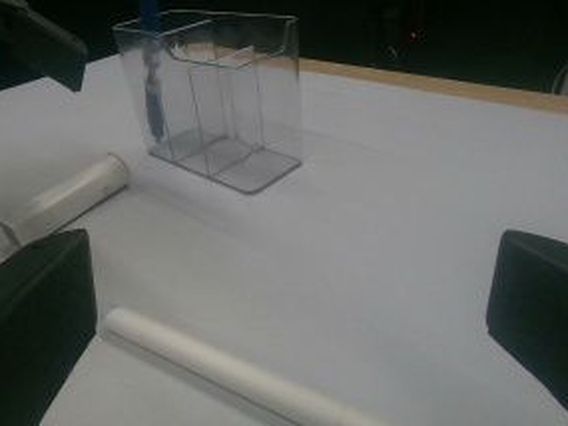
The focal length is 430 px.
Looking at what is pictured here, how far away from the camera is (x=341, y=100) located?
16.77 inches

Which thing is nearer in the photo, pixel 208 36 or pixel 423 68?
pixel 208 36

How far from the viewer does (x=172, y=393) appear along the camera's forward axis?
0.171 m

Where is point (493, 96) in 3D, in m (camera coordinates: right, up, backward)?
(0.212, 0.119, -0.464)

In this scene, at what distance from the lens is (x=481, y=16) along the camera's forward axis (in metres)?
1.708

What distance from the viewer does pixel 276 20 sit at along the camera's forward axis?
277 mm

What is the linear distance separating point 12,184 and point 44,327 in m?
0.324

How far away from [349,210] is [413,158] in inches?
3.19

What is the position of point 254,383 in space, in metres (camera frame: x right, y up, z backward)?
(-0.012, -0.064, -0.161)

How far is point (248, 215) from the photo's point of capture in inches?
10.75

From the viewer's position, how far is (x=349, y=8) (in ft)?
5.193

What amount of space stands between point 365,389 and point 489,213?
0.141 meters

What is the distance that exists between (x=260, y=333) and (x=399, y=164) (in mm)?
175

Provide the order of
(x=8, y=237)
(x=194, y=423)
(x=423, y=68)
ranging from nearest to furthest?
(x=194, y=423) → (x=8, y=237) → (x=423, y=68)

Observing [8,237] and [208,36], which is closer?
[8,237]

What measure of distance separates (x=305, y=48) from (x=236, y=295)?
1562 millimetres

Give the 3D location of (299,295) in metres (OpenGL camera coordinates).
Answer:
(0.007, -0.041, -0.214)

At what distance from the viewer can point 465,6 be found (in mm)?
1760

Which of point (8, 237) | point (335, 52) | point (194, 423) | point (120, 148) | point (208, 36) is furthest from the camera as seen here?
point (335, 52)

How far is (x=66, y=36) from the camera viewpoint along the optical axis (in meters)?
0.208

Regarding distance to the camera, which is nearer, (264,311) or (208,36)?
(264,311)

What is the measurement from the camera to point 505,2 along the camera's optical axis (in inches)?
63.33
